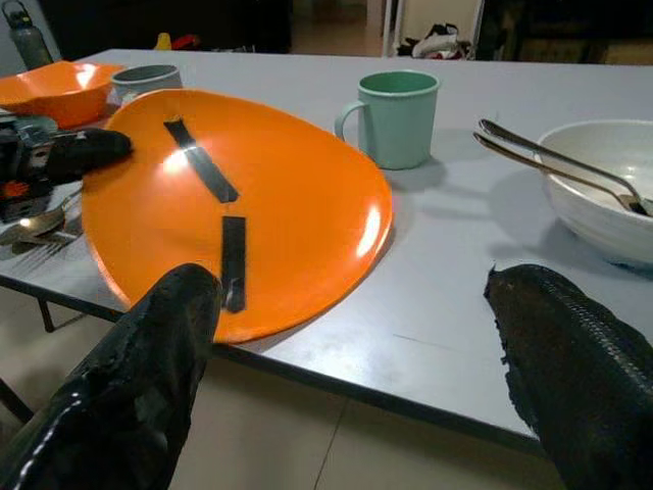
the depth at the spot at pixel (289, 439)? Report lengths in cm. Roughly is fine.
87

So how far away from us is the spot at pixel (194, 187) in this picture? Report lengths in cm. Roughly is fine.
33

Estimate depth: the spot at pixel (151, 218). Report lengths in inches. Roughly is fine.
12

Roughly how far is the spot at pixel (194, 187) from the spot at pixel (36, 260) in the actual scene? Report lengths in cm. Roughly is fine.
15

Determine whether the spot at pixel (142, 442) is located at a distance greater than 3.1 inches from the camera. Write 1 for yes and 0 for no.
0

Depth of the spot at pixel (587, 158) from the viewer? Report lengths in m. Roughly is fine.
0.34

